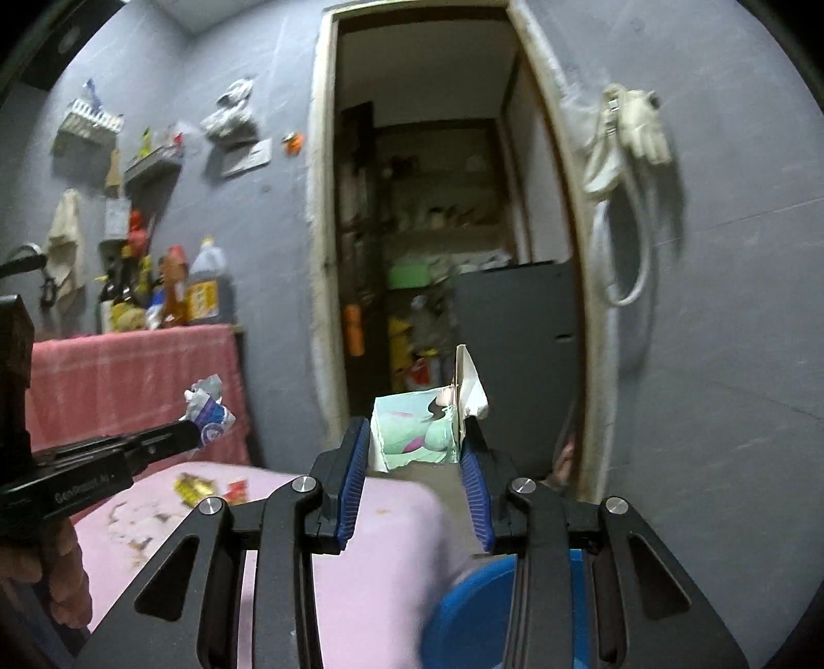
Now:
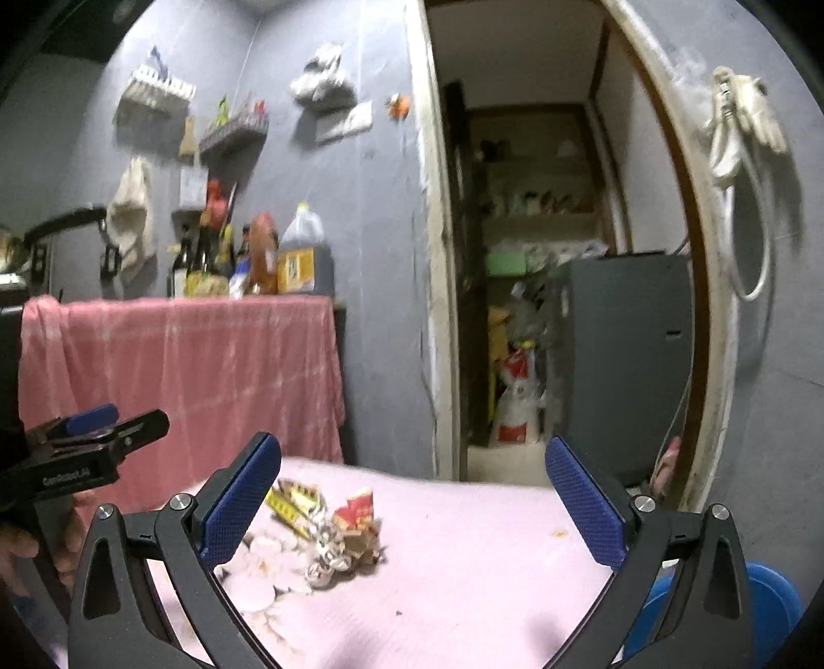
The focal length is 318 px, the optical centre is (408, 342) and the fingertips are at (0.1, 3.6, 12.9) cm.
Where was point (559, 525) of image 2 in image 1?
[387, 505]
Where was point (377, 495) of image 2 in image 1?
[251, 482]
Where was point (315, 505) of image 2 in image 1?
[211, 492]
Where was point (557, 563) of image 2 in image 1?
[377, 533]
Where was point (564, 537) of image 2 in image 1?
[385, 514]
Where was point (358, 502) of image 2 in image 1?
[235, 487]
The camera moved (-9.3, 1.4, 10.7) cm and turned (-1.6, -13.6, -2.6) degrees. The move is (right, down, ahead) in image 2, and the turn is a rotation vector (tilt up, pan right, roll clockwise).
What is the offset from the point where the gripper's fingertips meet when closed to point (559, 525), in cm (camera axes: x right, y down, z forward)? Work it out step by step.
In image 1: (387, 505)
Lens distortion: too large to triangulate
Depth ~ 23.3 cm
Right of the camera ~ 13.9 cm
Down from the camera ~ 16.9 cm
Offset = (right, down, depth) - fingertips = (13.9, 16.9, 23.3) - (0.1, 3.6, 12.9) = (13.8, 13.3, 10.4) cm
Would closing now pinch that exact spot? no
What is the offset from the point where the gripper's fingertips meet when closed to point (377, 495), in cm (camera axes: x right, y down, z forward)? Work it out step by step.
In image 1: (251, 482)
Lens distortion: too large to triangulate
Depth ~ 33.3 cm
Right of the camera ~ -3.6 cm
Down from the camera ~ 17.5 cm
Offset = (right, down, depth) - fingertips = (-3.6, 17.5, 33.3) - (0.1, 3.6, 12.9) = (-3.7, 13.9, 20.4) cm
Would closing now pinch that exact spot? no
